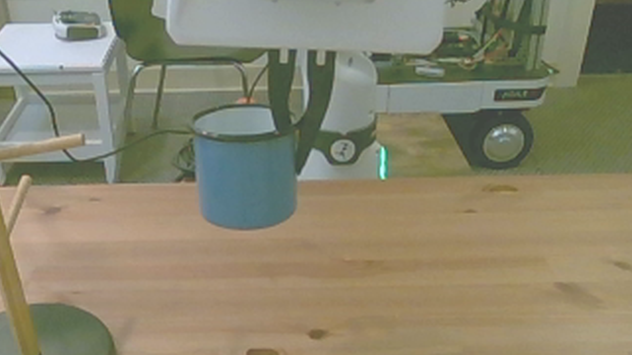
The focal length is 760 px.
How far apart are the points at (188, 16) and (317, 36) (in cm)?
9.6
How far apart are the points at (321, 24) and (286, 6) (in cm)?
2.9
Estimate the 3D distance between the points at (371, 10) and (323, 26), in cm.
3.5
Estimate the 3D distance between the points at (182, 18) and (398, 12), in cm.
15.6
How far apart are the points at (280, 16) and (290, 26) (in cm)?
1.0
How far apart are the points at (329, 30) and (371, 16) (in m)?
0.031
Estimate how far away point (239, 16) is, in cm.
55.2
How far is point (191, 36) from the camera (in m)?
0.560
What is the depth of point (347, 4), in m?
0.545
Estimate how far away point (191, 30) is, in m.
0.557
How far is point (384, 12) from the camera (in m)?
0.546
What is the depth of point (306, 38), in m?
0.556
